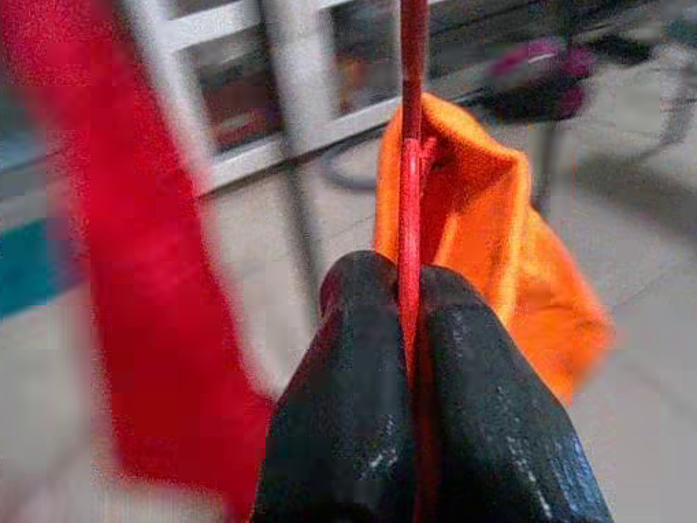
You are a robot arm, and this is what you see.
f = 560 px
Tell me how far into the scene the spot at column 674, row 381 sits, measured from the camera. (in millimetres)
923

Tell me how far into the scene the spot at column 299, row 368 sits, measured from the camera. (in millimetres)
69

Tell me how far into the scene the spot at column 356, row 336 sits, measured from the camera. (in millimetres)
67

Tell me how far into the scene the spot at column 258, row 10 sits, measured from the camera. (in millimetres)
546

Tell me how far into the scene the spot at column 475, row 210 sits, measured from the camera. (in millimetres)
131

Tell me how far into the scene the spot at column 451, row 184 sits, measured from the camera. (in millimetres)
136

